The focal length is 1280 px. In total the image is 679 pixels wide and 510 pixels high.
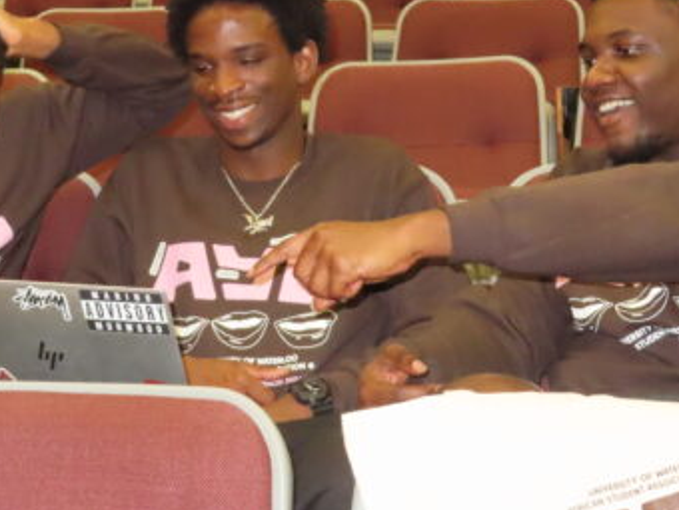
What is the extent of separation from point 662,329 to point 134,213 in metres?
0.78

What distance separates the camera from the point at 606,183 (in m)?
1.38

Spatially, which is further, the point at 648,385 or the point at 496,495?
the point at 648,385

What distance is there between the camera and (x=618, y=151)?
69.9 inches

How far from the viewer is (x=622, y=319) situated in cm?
169

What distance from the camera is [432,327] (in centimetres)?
170

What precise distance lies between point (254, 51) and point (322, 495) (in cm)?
86

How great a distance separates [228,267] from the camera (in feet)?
5.98

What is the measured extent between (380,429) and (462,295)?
634 millimetres

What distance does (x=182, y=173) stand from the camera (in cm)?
198

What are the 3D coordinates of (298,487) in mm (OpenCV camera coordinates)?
(-44, 246, 1368)

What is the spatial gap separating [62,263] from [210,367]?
2.01 ft

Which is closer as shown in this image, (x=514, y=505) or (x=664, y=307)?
(x=514, y=505)

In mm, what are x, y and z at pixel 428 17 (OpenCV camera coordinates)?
(234, -628, 3375)

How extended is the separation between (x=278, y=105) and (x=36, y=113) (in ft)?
1.38

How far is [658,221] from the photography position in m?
1.36

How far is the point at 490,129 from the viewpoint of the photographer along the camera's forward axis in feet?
8.55

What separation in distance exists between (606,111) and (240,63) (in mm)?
570

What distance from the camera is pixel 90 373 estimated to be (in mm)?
1413

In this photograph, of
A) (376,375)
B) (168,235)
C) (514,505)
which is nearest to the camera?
(514,505)

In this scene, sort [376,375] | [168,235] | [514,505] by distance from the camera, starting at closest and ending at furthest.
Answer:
[514,505] → [376,375] → [168,235]

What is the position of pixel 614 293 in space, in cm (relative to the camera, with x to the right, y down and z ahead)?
(36, 5, 171)
